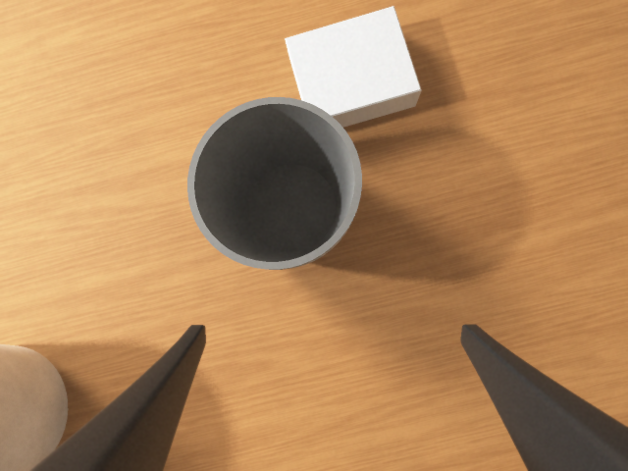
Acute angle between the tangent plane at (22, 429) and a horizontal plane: 79 deg
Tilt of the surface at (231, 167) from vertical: 9 deg
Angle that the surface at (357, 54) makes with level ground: 0 deg
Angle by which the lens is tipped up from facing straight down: 8 deg
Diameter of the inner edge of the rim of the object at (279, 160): 8.4 cm
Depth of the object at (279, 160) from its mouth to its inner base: 7.4 cm
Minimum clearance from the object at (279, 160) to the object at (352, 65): 1.3 cm
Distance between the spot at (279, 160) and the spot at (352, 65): 7.9 cm
